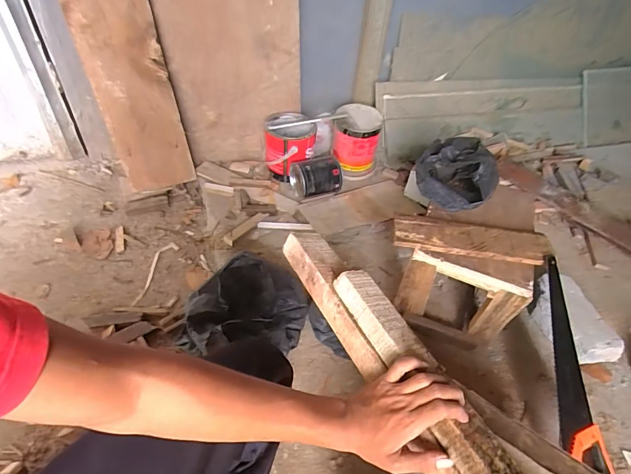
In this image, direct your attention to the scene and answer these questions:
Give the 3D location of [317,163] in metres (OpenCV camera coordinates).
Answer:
(0.008, -0.213, 1.107)

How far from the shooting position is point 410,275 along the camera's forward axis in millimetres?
774

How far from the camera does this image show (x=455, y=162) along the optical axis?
871mm

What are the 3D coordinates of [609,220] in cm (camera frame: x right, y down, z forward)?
(90.5, -5.1, 113.0)

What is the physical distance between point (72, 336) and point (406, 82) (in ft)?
4.074

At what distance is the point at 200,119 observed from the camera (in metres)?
1.134

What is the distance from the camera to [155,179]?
113.7 cm

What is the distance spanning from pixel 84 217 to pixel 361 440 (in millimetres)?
984

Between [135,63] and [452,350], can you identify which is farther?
[135,63]

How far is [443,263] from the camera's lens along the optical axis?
720 mm

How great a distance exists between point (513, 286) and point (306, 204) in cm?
59.5

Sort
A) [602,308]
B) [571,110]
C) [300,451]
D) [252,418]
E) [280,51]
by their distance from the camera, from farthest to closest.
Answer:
[571,110]
[280,51]
[602,308]
[300,451]
[252,418]

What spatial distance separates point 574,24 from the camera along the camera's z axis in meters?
1.366

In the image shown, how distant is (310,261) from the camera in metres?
0.613

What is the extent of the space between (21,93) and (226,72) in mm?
551

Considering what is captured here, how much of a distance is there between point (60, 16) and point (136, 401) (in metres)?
1.056

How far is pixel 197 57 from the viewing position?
1.012m

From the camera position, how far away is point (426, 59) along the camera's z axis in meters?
1.285

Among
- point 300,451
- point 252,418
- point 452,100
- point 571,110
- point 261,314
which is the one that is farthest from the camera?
point 571,110

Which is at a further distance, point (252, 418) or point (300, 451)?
point (300, 451)

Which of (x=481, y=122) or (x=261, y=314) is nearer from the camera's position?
(x=261, y=314)

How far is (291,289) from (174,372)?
1.745 feet

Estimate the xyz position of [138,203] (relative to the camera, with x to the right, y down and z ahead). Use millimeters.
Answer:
(-494, -94, 1100)
